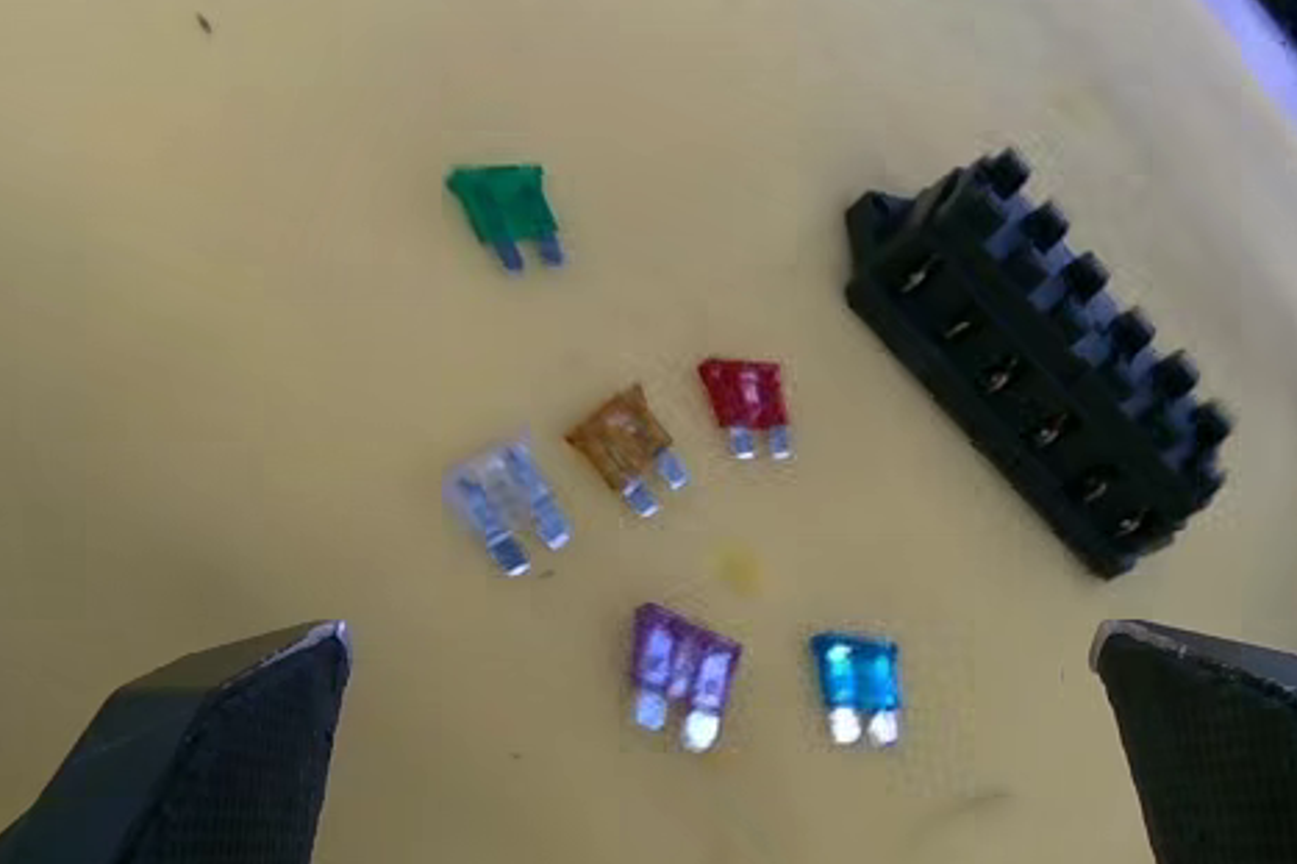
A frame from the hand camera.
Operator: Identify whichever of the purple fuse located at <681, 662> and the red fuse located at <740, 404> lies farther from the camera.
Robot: the red fuse
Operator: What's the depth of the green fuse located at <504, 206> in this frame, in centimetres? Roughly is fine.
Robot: 19 centimetres
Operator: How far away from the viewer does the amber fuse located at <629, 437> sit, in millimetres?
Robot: 189 millimetres
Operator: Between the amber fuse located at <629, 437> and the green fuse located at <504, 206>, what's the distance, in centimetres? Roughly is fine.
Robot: 5 centimetres
